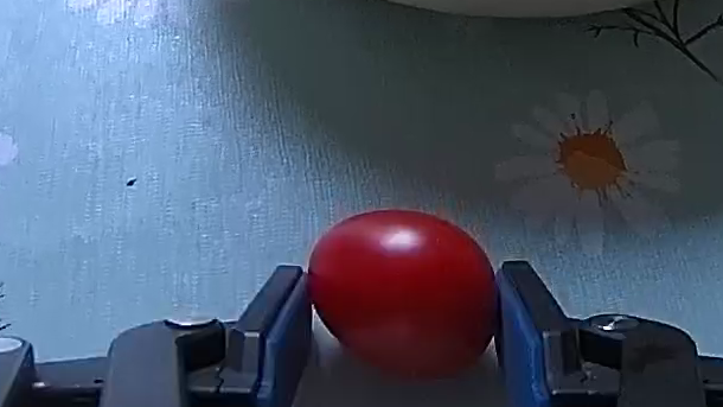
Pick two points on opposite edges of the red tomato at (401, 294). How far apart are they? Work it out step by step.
Actual size ≈ 2.7 cm
Endpoints: (401, 210), (401, 375)
Apparent size = 375 - 210 = 165 px
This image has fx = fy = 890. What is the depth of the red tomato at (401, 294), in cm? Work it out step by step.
Depth = focal length * actual size / apparent size = 890 * 2.7 / 165 = 14.6 cm
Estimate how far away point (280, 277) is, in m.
0.14
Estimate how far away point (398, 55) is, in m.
0.21
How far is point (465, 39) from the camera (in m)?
0.21
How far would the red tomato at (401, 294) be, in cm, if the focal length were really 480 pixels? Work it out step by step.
Depth = focal length * actual size / apparent size = 480 * 2.7 / 165 = 7.9 cm
